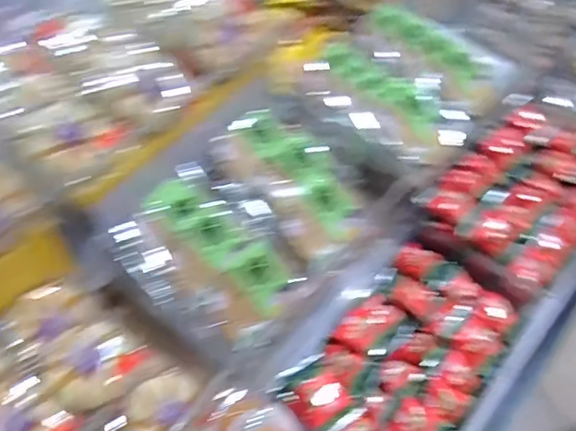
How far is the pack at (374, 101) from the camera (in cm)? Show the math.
Edges: (303, 64), (444, 149)
Physical size ≈ 21.1 cm
Size in pixels = √((444 − 303)² + (149 − 64)²) = 165 px
Focal length ≈ 540 px
Depth = focal length × physical size ÷ size in pixels = 540 × 21.1 ÷ 165 = 69.1 cm
